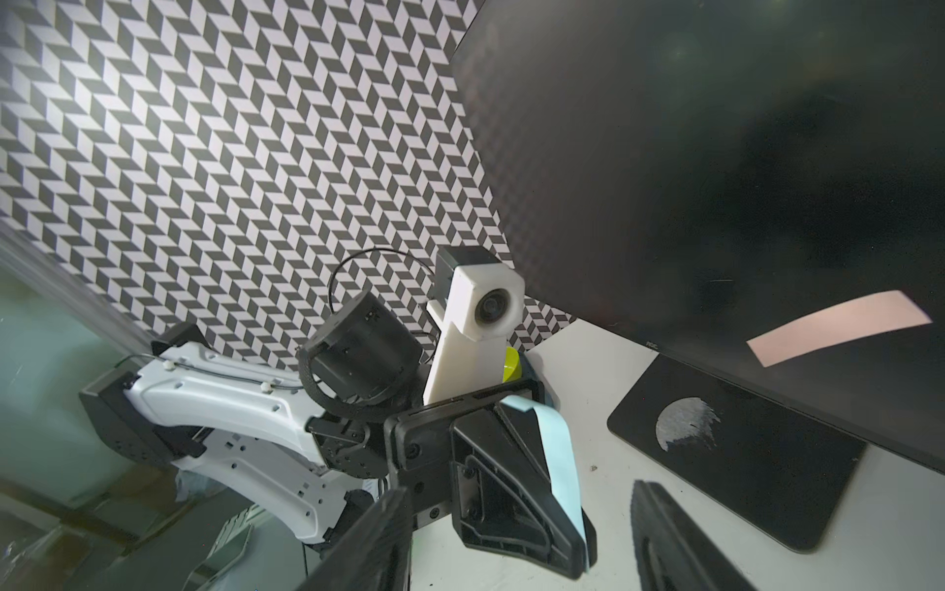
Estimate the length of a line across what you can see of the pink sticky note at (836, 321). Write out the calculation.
Actual size ≈ 2.0 cm
Edge pixels: (832, 306), (842, 343)
Size in pixels = √((842 − 832)² + (343 − 306)²) = 38 px
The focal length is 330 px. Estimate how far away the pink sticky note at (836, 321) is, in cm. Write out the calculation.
Distance from the camera = focal length × actual size / size in pixels = 330 × 2.0 / 38 = 17.4 cm
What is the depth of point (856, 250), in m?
0.160
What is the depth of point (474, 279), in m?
0.155
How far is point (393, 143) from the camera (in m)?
0.565
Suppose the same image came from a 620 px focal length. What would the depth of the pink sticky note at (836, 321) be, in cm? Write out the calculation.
Distance from the camera = focal length × actual size / size in pixels = 620 × 2.0 / 38 = 32.6 cm
